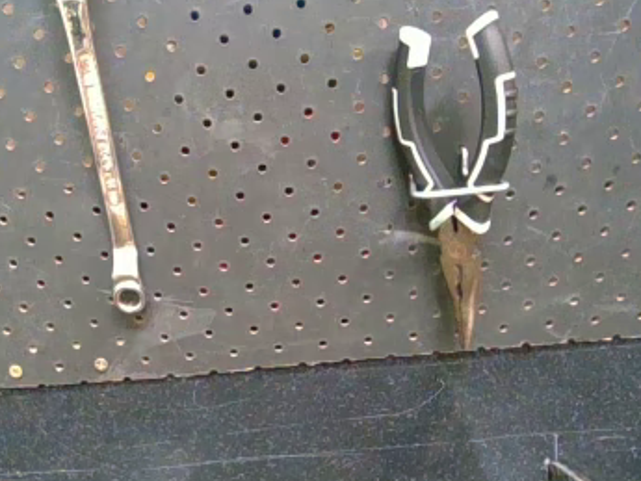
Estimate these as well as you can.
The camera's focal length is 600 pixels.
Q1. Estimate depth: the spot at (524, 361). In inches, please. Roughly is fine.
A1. 14in

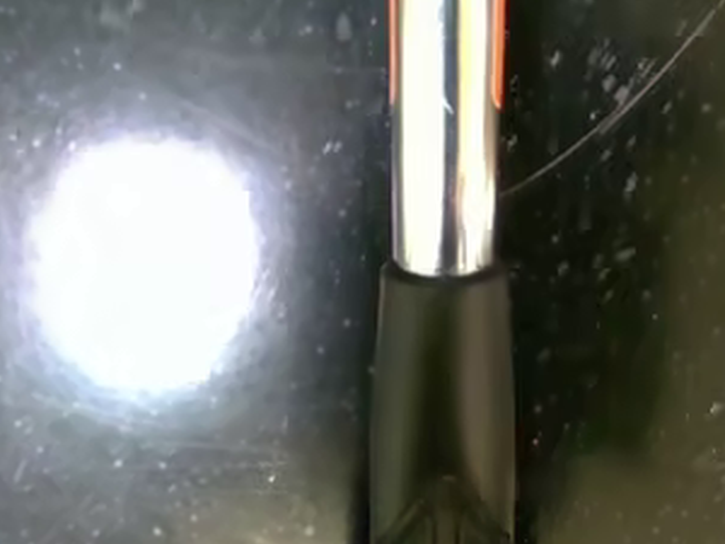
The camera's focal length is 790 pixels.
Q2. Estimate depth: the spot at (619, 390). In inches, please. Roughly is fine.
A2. 3in

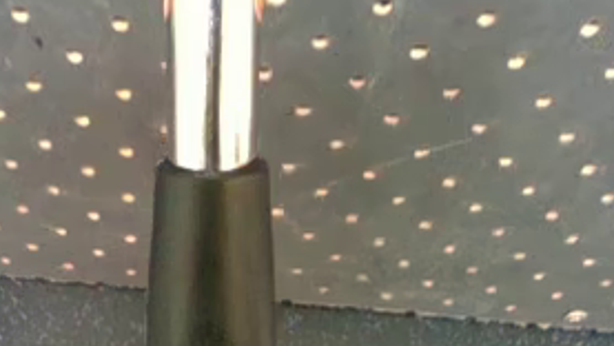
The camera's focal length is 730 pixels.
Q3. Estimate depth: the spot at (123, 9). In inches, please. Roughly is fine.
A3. 7in

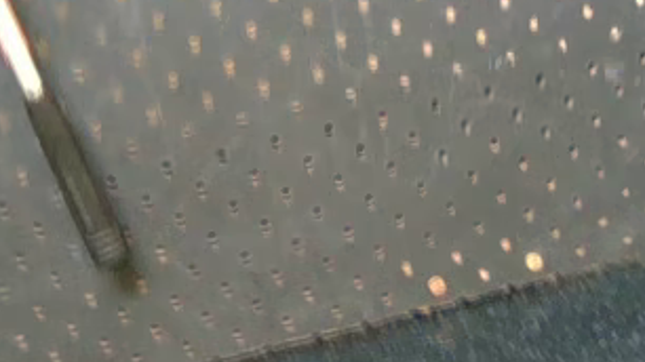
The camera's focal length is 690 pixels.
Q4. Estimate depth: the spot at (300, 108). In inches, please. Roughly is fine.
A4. 13in

